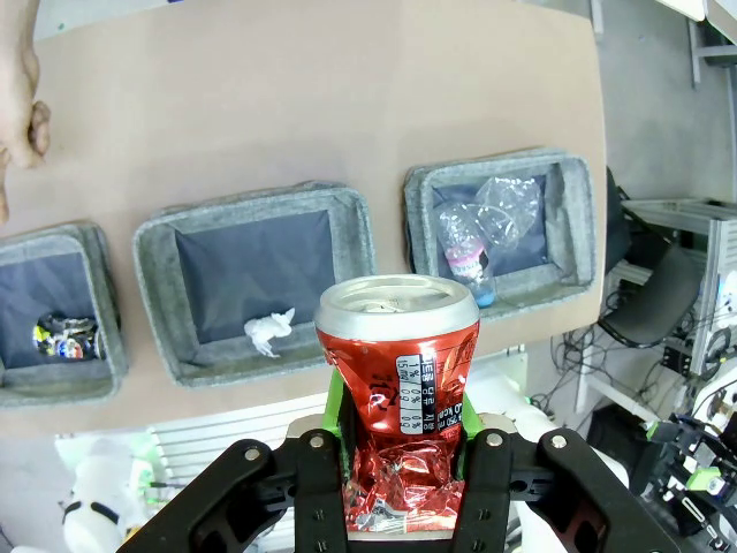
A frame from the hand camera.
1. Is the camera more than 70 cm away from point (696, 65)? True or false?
True.
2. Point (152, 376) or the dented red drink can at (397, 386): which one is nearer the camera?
The dented red drink can at (397, 386).
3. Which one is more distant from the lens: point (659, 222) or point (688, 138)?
Point (688, 138).
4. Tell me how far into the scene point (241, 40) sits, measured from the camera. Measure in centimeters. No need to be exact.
Roughly 47 cm.
